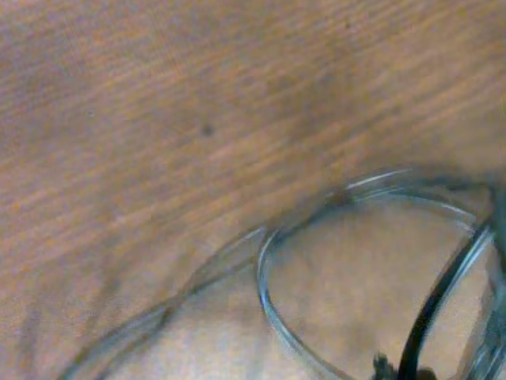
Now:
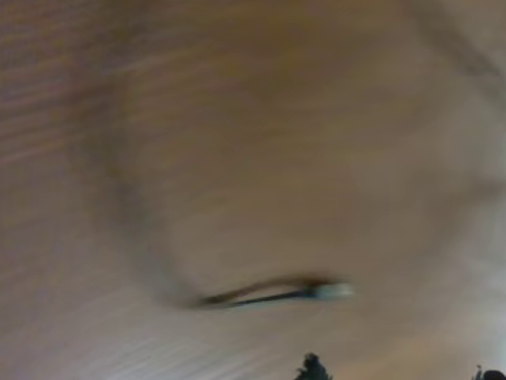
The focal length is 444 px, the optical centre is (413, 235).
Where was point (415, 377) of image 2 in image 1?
out of view
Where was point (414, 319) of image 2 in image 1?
out of view
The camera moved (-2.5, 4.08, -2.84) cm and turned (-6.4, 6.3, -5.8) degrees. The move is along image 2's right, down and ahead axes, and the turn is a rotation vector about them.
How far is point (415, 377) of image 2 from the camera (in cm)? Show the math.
In image 1: out of view, so can't triangulate
Depth ≈ 29.5 cm
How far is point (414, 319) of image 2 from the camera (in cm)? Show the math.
In image 1: out of view, so can't triangulate
Depth ≈ 27.9 cm
